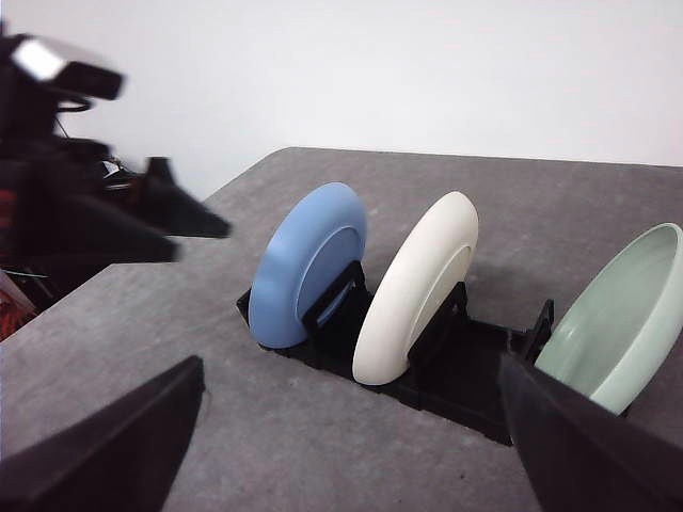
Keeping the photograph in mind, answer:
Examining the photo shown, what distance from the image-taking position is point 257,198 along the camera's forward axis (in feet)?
3.165

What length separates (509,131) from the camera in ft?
2.549

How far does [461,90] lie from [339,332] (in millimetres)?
458

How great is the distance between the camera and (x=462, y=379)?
0.476 m

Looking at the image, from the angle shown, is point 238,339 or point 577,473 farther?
point 238,339

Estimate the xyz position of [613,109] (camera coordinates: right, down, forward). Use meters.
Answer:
(0.357, -0.198, 0.660)

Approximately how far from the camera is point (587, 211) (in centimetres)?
63.5

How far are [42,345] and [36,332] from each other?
0.048 meters

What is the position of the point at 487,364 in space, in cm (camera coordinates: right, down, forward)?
(13.6, 10.9, 48.2)

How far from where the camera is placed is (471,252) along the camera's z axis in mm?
458

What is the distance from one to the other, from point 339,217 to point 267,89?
0.671 meters

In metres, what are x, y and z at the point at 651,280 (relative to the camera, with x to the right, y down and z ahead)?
(0.238, 0.020, 0.384)

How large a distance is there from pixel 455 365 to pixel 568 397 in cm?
40.5

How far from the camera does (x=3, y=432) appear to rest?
0.618 metres

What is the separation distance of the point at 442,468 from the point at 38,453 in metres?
0.393

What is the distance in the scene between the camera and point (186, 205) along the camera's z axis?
360 mm

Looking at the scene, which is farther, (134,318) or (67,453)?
(134,318)

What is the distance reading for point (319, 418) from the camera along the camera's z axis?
494 millimetres

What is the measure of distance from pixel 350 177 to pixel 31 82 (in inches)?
26.08

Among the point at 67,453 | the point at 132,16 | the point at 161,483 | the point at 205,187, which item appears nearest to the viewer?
the point at 67,453

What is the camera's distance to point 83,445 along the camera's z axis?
0.264ft

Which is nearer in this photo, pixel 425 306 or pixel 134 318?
pixel 425 306

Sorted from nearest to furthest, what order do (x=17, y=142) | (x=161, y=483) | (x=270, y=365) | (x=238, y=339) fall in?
(x=161, y=483), (x=17, y=142), (x=270, y=365), (x=238, y=339)
